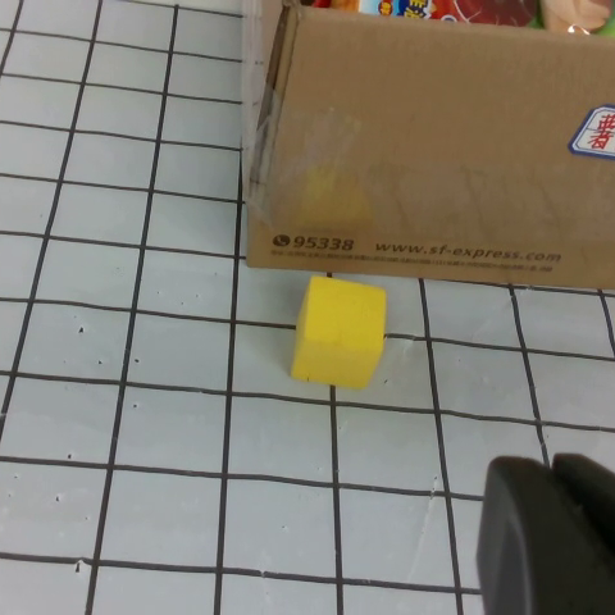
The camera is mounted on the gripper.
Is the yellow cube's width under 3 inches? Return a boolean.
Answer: true
